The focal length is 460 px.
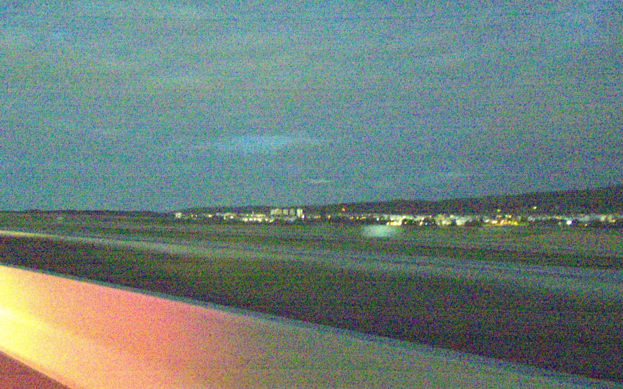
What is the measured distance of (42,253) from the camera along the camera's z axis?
26.6 feet

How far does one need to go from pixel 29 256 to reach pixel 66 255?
642mm

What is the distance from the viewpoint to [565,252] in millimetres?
19091

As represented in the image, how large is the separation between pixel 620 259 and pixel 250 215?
18356 millimetres

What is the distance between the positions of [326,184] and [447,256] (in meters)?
9.65

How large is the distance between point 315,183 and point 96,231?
2232 centimetres

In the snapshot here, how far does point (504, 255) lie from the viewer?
66.5 feet

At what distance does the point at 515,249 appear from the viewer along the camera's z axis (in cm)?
2006

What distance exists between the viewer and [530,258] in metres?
19.6

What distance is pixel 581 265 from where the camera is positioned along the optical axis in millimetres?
18577

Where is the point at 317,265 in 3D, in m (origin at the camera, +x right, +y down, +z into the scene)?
(0.16, 2.23, 14.83)

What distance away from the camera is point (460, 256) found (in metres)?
21.2

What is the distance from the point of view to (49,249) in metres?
9.04

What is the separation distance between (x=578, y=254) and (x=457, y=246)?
4491 mm

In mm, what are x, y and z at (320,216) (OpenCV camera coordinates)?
(503, 1300, 28930)

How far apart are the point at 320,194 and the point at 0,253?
22.3m

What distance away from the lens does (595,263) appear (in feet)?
60.4

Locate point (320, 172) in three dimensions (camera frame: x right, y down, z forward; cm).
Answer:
(50, -139, 2906)
